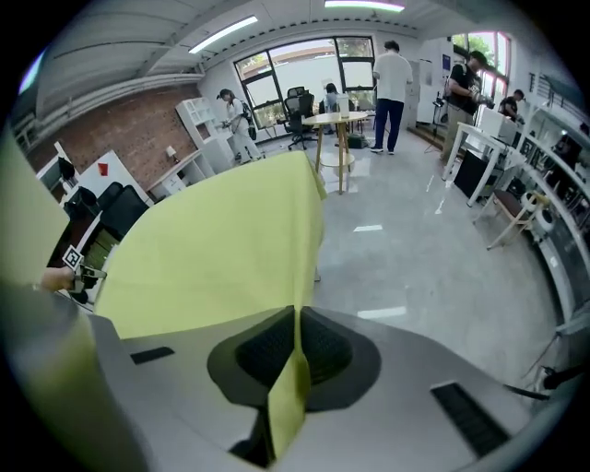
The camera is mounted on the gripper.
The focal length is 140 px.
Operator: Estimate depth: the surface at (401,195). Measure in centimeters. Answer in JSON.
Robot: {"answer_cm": 139.1}
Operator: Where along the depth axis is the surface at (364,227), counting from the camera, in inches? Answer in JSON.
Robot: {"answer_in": 49.6}
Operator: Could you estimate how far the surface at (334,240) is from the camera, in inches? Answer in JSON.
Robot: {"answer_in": 49.5}
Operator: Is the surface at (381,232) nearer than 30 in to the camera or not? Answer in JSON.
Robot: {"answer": false}
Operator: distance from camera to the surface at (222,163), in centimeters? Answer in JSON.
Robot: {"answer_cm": 321.2}
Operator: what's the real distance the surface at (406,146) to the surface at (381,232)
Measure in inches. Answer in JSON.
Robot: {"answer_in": 103.4}
